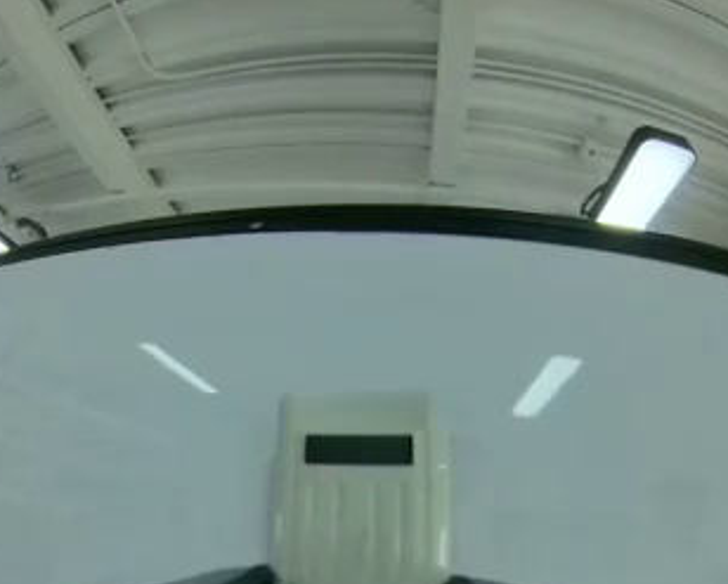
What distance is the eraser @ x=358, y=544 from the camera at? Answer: Close to 3.0 inches.
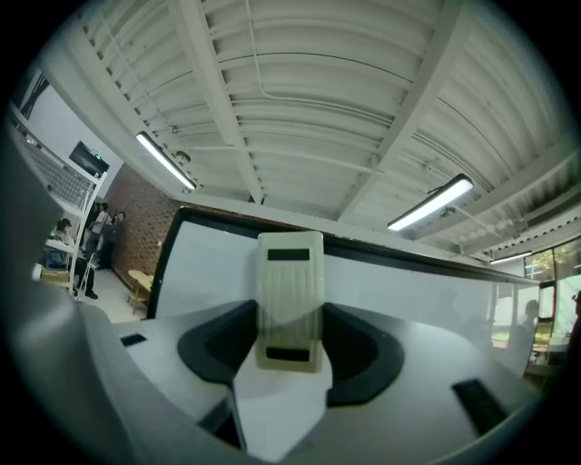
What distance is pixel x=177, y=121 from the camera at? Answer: Close to 47.4 inches.
